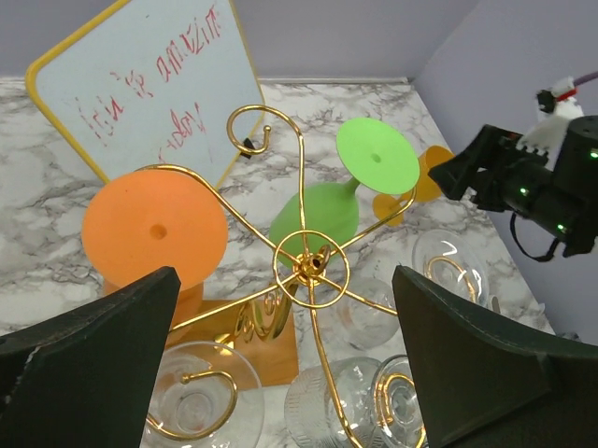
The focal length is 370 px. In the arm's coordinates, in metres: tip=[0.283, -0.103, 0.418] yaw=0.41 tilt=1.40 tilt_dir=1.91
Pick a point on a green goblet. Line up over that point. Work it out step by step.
Green goblet: pixel (377, 154)
Spot straight below the gripper: (177, 384)
Gap right in the image: about 0.095 m
Gap up in the image: about 0.138 m
Image right, in the arm's axes = (cos(yaw), sin(yaw)) = (cos(0.41), sin(0.41)) = (0.917, 0.399)
Image up, in the arm's axes = (-sin(yaw), cos(yaw)) = (-0.399, 0.917)
Move = gap right * image right + gap up * image up = 0.095 * (0.917, 0.399) + 0.138 * (-0.399, 0.917) = (0.032, 0.164) m
Target = tip + move = (0.283, -0.103) + (0.032, 0.164) = (0.315, 0.061) m
Length of the move = sqrt(0.032^2 + 0.164^2) = 0.167 m
Lined up already (within 0.02 m)? 0.167 >= 0.02, so no
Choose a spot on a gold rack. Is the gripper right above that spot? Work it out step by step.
Gold rack: pixel (310, 263)
Spot straight below the gripper: (177, 384)
Gap right in the image: about 0.044 m
Gap up in the image: about 0.043 m
Image right, in the arm's axes = (cos(yaw), sin(yaw)) = (cos(0.41), sin(0.41)) = (0.917, 0.399)
Image up, in the arm's axes = (-sin(yaw), cos(yaw)) = (-0.399, 0.917)
Move = gap right * image right + gap up * image up = 0.044 * (0.917, 0.399) + 0.043 * (-0.399, 0.917) = (0.023, 0.057) m
Target = tip + move = (0.283, -0.103) + (0.023, 0.057) = (0.306, -0.046) m
Length of the move = sqrt(0.023^2 + 0.057^2) = 0.061 m
Lined up (within 0.02 m)? 0.061 >= 0.02, so no
